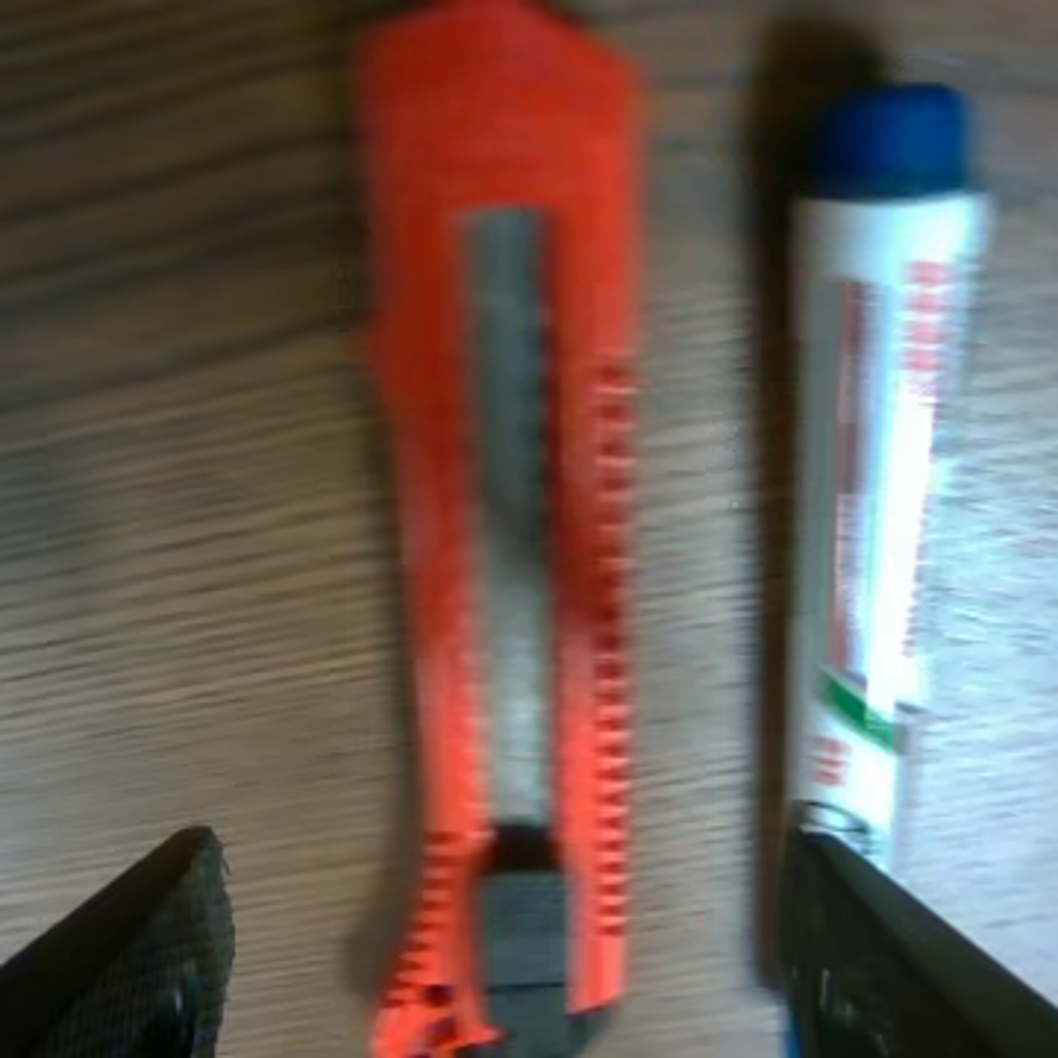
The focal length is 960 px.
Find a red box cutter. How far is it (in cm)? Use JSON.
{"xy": [495, 89], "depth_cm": 8.5}
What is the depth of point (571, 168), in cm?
8.9
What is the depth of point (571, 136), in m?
0.088
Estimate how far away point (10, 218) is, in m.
0.097
